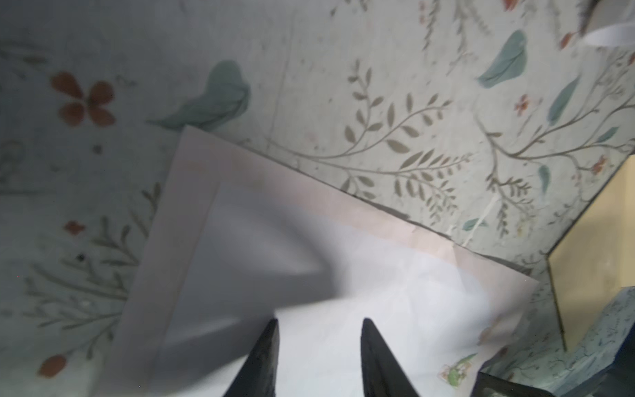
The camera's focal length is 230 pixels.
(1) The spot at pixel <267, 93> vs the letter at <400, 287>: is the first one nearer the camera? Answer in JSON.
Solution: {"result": true}
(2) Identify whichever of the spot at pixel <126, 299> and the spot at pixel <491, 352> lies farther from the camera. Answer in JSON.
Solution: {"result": "spot at pixel <491, 352>"}
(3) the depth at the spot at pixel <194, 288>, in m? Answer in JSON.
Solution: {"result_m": 0.081}
